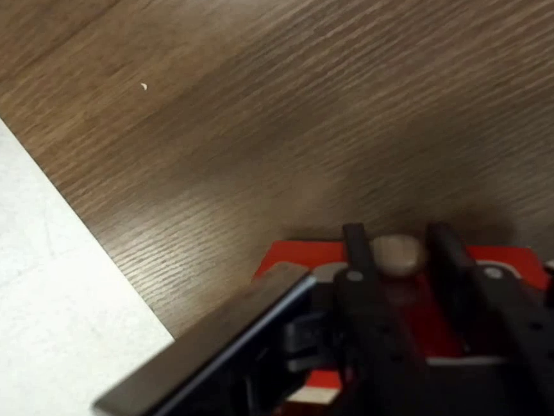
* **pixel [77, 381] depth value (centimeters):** 139
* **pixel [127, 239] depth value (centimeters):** 26
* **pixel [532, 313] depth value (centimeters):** 10
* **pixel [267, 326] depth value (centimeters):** 11
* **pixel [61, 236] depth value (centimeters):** 121
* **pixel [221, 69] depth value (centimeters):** 21
